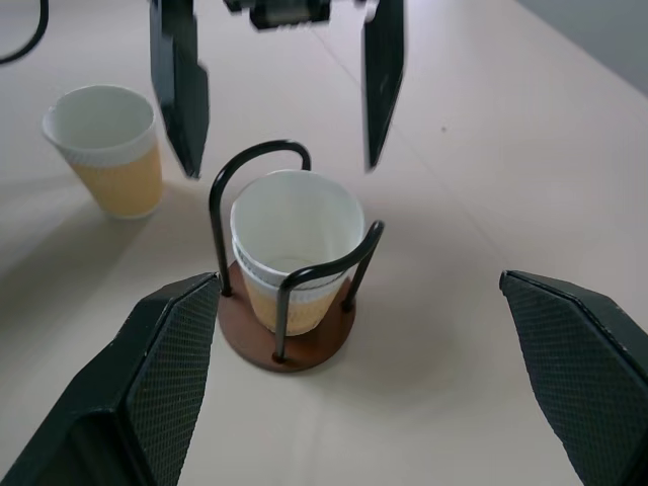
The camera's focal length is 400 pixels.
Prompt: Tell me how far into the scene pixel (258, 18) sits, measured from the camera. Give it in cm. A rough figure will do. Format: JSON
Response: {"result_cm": 17}

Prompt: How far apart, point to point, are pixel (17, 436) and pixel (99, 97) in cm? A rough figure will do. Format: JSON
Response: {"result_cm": 23}

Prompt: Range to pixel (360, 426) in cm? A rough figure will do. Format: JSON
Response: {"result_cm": 26}

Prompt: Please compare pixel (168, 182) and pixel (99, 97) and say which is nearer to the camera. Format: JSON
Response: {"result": "pixel (99, 97)"}

